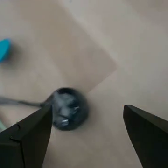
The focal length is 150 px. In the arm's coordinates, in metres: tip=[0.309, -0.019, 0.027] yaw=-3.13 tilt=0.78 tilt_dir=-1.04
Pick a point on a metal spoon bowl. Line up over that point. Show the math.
Metal spoon bowl: pixel (68, 108)
Where the gripper would land: (98, 113)
Gap right in the image ≈ -0.021 m
Gap up in the image ≈ 0.004 m
Image right, in the arm's axes = (cos(yaw), sin(yaw)) = (cos(-3.13), sin(-3.13)) = (-1.000, -0.012)
Image up, in the arm's axes = (-sin(yaw), cos(yaw)) = (0.012, -1.000)
Move = gap right * image right + gap up * image up = -0.021 * (-1.000, -0.012) + 0.004 * (0.012, -1.000) = (0.021, -0.004) m
New position = tip + move = (0.309, -0.019) + (0.021, -0.004) = (0.330, -0.023) m
Length of the move = sqrt(0.021^2 + (-0.004)^2) = 0.021 m
Already lined up (within 0.02 m)? 0.021 >= 0.02, so no
